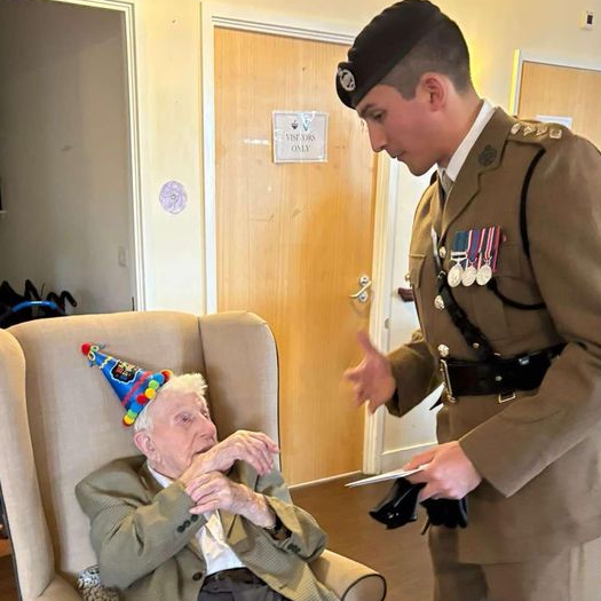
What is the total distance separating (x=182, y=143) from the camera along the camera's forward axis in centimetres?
244

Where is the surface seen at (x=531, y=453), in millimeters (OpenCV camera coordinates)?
(357, 237, 1011)

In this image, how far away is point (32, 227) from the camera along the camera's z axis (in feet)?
12.2

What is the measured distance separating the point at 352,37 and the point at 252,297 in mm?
1120

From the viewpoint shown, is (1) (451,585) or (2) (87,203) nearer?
(1) (451,585)

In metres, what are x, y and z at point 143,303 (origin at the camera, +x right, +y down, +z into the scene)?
(-0.58, 0.01, 2.48)

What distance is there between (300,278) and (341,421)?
0.74 m

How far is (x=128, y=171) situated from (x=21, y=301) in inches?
48.2

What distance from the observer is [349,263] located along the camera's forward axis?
2.95m

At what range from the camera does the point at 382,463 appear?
318cm

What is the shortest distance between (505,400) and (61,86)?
9.02 feet

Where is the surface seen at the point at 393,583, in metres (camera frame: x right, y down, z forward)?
(0.33, 1.01, 2.35)

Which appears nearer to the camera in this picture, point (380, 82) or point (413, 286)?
point (380, 82)

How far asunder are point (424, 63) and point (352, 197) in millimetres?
1786

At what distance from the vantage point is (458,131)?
1140 millimetres

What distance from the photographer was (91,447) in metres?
1.50

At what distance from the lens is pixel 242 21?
2.44 metres

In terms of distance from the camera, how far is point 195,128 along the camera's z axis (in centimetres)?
245

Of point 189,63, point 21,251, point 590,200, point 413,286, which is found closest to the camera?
point 590,200

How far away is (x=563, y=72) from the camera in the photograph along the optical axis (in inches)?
128

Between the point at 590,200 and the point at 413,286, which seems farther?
the point at 413,286

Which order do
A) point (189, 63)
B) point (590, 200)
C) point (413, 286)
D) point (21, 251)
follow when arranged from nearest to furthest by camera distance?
point (590, 200)
point (413, 286)
point (189, 63)
point (21, 251)

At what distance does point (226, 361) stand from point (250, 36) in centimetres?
141
